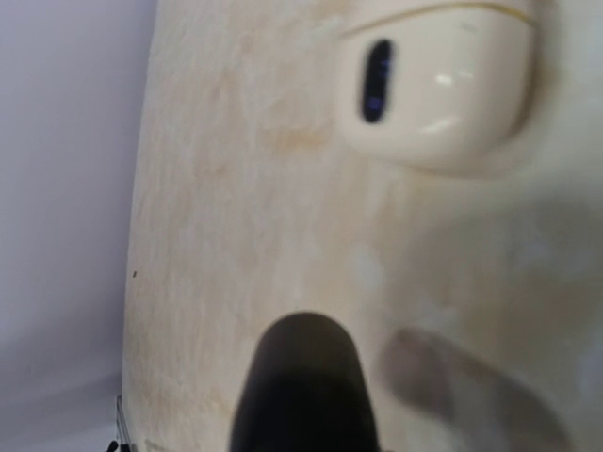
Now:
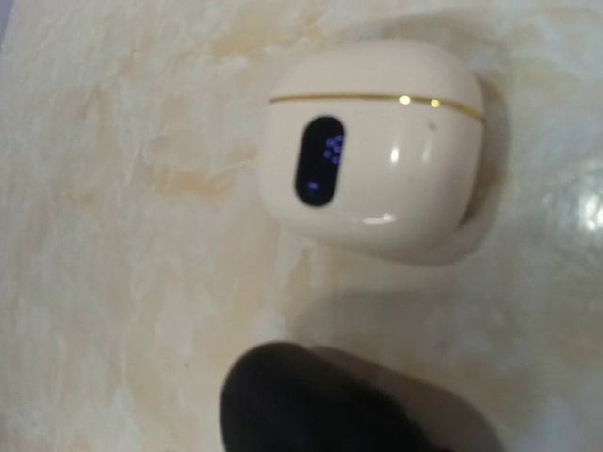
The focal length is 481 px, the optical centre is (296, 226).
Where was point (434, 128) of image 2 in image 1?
[475, 30]
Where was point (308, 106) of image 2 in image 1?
[366, 34]
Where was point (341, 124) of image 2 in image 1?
[391, 44]
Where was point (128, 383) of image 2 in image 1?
[252, 333]
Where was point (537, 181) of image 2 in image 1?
[595, 75]
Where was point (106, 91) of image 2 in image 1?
[233, 71]
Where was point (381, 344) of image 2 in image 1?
[457, 265]
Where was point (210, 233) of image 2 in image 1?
[316, 181]
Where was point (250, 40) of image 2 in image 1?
out of view
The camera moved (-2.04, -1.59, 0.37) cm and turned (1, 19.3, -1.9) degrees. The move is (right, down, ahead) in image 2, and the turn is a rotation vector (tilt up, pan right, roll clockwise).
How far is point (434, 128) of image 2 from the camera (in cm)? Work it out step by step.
In image 1: (475, 30)
Lens distortion: too large to triangulate
Estimated depth: about 8.2 cm
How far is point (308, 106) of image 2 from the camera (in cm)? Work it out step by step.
In image 1: (366, 34)
Lens distortion: too large to triangulate
Estimated depth: about 10.0 cm
